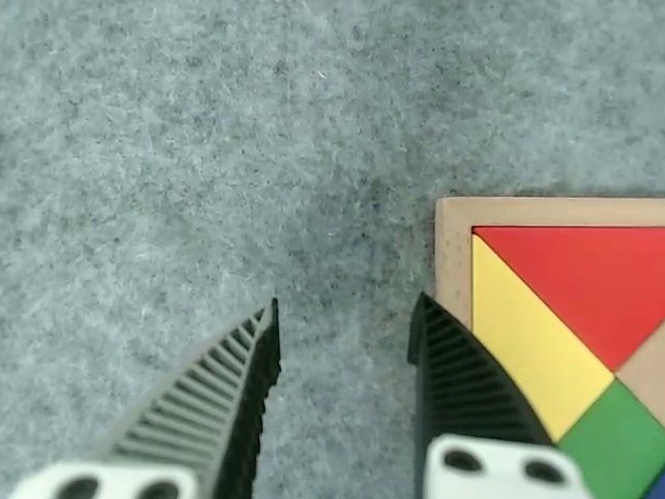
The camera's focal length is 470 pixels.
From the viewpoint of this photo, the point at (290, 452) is 15.0 centimeters away.
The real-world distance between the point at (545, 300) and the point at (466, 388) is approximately 7.8 centimeters.
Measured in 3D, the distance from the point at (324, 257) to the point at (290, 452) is 6.2 centimeters.
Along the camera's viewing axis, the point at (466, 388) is 9.1 centimeters out.
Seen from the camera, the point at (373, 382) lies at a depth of 15.1 centimeters.
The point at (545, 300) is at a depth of 15.5 centimeters.
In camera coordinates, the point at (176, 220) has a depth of 15.0 centimeters.
